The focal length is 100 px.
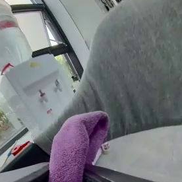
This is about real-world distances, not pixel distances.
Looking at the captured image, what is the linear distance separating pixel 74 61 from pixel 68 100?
1215 millimetres

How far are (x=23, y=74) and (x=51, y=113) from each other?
0.231 meters

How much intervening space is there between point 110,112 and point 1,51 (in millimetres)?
558

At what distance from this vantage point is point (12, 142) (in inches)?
26.89

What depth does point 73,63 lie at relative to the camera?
1655mm

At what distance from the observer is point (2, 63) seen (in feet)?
1.273

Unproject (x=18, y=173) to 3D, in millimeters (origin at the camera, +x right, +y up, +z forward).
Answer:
(-55, -64, 48)

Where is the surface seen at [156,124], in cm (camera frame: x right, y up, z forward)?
(14.8, -6.5, 20.4)

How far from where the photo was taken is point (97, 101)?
0.211m

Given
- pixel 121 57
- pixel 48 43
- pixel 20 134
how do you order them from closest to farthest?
pixel 121 57 < pixel 20 134 < pixel 48 43

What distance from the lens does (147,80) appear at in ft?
0.631

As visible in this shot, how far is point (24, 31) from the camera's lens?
1126mm

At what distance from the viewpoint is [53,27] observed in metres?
1.446

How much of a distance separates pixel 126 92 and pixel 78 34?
1.472 m

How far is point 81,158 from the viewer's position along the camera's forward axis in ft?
0.234

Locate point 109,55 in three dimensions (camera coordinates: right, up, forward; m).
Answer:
(0.036, 0.069, 0.201)

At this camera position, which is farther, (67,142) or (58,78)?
(58,78)

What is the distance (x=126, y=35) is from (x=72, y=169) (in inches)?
8.69

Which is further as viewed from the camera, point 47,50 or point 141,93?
point 47,50

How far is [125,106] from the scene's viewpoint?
8.38 inches

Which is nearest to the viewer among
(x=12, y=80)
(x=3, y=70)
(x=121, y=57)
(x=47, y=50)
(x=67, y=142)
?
(x=67, y=142)

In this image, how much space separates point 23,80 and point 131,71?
0.399m

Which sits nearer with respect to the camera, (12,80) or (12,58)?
(12,80)
